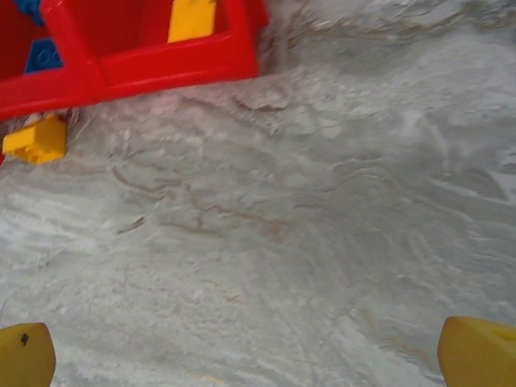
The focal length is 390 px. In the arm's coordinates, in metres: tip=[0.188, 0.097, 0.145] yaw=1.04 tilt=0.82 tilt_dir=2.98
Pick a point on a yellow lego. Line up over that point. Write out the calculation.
Yellow lego: pixel (40, 142)
Where the gripper would land: (335, 324)
Offset right in the image ≈ -0.203 m
Offset up in the image ≈ 0.130 m
Image right, in the arm's axes = (cos(yaw), sin(yaw)) = (cos(1.04), sin(1.04)) = (0.506, 0.862)
Image up, in the arm's axes = (-sin(yaw), cos(yaw)) = (-0.862, 0.506)
Move = offset right × image right + offset up × image up = -0.203 × (0.506, 0.862) + 0.130 × (-0.862, 0.506) = (-0.215, -0.109) m
New position = tip + move = (0.188, 0.097) + (-0.215, -0.109) = (-0.027, -0.012) m
Distance to move = √((-0.215)² + (-0.109)²) = 0.241 m
Lined up already (within 0.02 m)? 0.241 ≥ 0.02, so no
